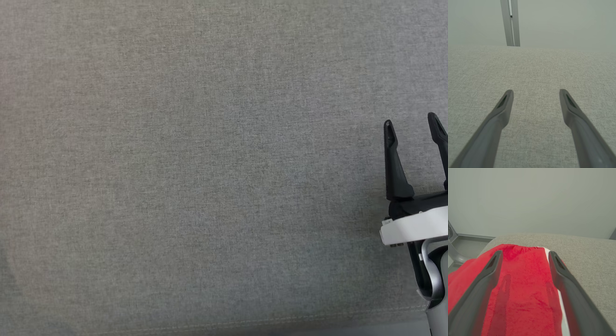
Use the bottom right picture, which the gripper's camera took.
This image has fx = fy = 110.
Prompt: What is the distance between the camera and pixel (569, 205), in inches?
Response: 19.2 inches

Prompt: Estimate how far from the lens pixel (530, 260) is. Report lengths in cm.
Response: 17.3 centimetres

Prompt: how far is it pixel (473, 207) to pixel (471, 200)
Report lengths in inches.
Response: 1.4 inches

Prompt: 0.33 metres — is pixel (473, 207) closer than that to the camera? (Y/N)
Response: N

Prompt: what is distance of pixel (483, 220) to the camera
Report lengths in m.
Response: 0.620 metres

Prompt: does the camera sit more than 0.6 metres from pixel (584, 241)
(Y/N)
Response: N

